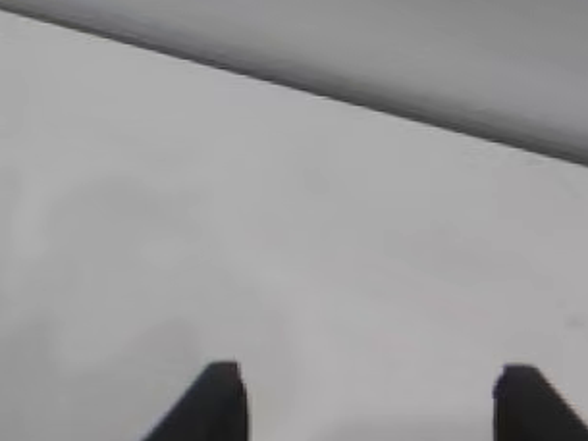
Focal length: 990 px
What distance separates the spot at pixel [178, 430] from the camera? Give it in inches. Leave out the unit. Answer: 4.1
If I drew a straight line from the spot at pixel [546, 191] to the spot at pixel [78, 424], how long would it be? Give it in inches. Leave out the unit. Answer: 6.7
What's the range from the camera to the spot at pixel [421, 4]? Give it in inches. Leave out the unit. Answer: 13.2
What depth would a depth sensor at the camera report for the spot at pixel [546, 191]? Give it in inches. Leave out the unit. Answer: 13.1
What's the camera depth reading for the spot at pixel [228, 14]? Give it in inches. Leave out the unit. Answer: 15.1
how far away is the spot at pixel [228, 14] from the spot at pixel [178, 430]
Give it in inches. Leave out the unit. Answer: 11.8
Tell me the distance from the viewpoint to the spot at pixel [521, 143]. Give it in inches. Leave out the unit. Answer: 14.3
